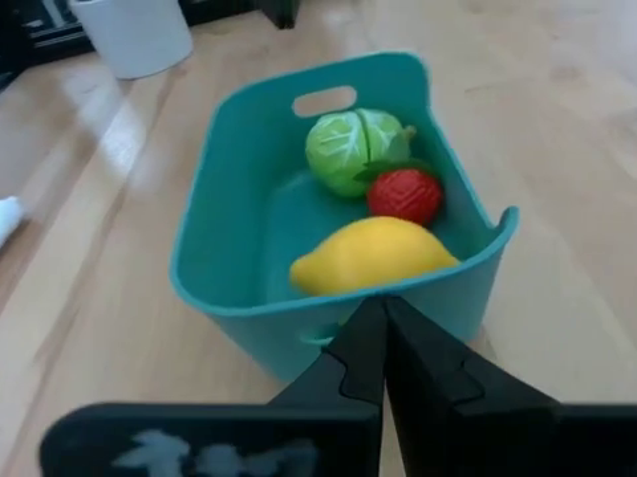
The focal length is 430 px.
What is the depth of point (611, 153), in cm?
22.2
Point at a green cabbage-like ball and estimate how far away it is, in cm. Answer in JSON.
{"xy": [358, 138], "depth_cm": 20.2}
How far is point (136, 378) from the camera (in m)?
0.181
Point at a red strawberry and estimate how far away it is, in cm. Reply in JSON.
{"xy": [406, 192], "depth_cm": 19.0}
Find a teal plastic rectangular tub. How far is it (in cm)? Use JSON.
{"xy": [262, 213], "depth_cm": 22.9}
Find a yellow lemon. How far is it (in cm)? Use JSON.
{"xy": [382, 251], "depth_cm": 14.4}
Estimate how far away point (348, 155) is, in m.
0.202
